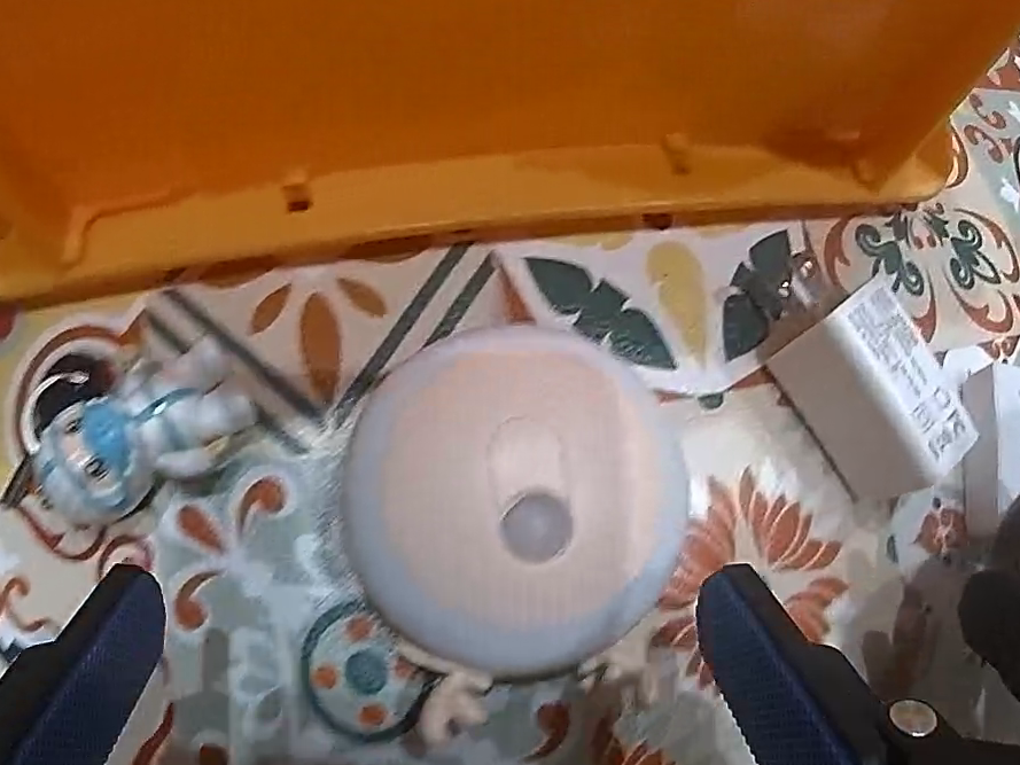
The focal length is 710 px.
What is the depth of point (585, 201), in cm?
16.2
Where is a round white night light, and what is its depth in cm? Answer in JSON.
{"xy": [514, 506], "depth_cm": 12.4}
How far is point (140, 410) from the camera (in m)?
0.143
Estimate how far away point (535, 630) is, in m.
0.121
